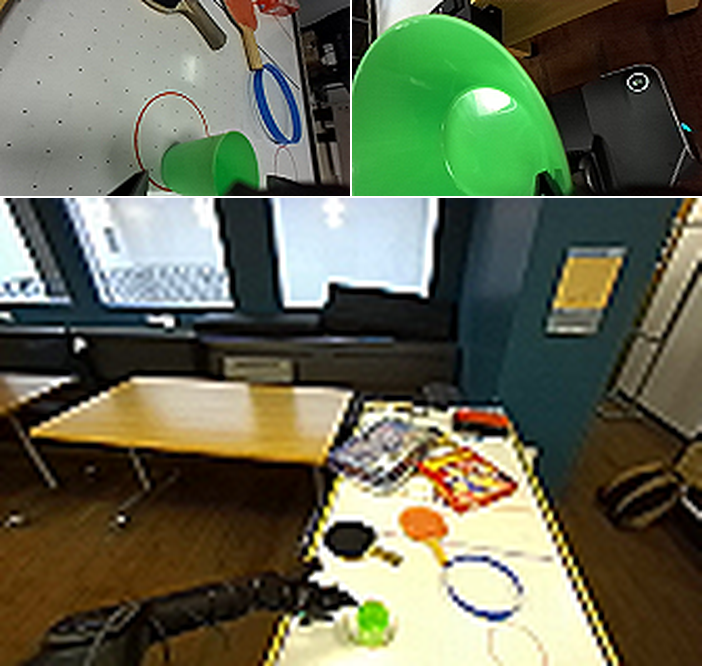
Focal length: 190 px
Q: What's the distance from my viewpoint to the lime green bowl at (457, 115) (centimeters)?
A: 18.7
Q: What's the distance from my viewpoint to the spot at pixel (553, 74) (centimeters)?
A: 105.1
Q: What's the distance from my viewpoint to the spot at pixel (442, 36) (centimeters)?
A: 13.4
